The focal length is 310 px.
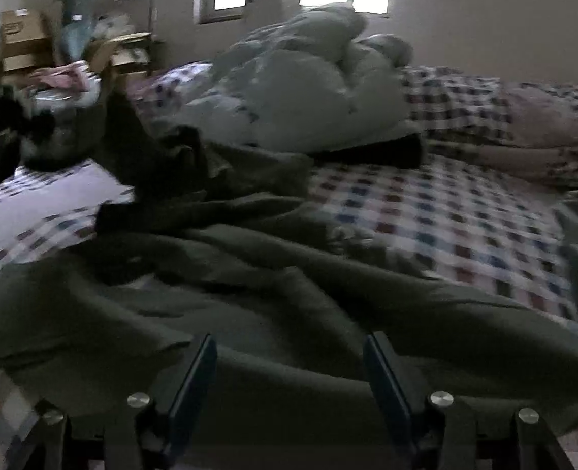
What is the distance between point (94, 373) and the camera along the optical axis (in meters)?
0.149

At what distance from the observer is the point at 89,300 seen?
18.0cm

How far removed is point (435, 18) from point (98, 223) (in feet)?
4.332

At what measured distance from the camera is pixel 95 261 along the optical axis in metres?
0.227

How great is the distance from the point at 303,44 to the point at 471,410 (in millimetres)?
604

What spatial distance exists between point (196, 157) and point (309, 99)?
11.10 inches

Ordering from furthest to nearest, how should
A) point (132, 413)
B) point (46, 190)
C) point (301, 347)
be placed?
point (46, 190) > point (301, 347) > point (132, 413)

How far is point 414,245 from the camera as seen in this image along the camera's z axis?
33.0cm

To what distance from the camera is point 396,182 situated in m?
0.501

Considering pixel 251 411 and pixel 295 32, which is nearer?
pixel 251 411

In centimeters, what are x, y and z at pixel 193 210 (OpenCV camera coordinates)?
(-8.4, -2.2, 26.7)

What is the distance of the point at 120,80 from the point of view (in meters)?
1.225

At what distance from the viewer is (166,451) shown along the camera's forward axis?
0.058 m

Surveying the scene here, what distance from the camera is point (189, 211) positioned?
0.871 ft

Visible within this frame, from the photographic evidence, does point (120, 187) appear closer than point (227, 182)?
No

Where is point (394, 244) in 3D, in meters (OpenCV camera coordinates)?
(0.115, 0.009, 0.329)

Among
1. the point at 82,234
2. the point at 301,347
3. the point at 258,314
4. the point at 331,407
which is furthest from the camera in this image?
the point at 82,234

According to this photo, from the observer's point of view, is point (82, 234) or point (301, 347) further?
point (82, 234)

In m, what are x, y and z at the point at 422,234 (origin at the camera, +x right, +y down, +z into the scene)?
(0.160, -0.002, 0.353)

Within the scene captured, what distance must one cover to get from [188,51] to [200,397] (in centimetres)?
170.3

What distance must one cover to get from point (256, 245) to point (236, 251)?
16mm

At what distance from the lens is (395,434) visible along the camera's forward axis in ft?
0.234

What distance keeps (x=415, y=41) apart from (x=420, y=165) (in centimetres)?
80.1
